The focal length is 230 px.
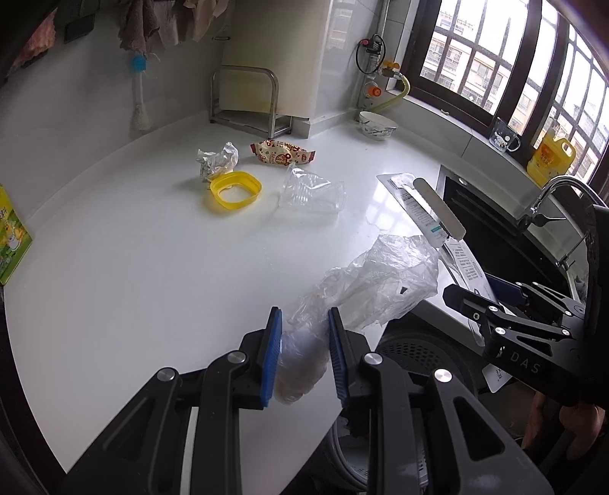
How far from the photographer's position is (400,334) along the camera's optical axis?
1.005 ft

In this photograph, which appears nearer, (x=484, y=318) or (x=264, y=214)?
(x=484, y=318)

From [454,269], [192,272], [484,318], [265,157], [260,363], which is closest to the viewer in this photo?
[260,363]

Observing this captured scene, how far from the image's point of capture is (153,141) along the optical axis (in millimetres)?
408

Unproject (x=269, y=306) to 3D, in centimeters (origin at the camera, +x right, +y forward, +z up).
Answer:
(-3.8, 24.0, -5.4)

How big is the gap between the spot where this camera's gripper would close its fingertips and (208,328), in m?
0.133

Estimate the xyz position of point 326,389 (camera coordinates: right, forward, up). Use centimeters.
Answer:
(2.0, 19.4, -12.7)

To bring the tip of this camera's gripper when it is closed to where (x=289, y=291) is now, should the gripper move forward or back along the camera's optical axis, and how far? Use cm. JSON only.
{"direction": "forward", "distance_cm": 12.5}

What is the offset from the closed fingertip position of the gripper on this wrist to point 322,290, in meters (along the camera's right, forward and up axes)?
(0.010, -0.009, 0.016)

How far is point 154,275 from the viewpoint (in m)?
0.235

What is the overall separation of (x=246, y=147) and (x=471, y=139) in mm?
666

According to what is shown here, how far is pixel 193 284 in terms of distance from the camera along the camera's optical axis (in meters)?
0.239

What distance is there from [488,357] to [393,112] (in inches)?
30.12

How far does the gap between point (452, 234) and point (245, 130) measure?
19.81 inches

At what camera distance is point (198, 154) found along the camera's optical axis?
31.4 centimetres

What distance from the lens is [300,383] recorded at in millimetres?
105

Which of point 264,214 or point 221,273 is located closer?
point 221,273

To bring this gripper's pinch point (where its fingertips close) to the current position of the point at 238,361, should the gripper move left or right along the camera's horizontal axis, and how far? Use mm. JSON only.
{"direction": "left", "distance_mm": 23}

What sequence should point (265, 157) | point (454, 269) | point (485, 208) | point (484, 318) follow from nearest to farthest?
point (484, 318), point (454, 269), point (265, 157), point (485, 208)

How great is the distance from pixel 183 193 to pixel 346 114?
545 mm

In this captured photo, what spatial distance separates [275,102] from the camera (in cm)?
39.8

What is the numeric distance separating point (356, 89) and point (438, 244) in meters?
0.675

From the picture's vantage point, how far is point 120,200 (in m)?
0.303

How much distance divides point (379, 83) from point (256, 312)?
74.4 centimetres

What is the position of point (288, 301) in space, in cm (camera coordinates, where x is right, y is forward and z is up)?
(-1.7, 24.8, -5.0)

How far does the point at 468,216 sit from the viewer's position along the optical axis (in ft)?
1.888
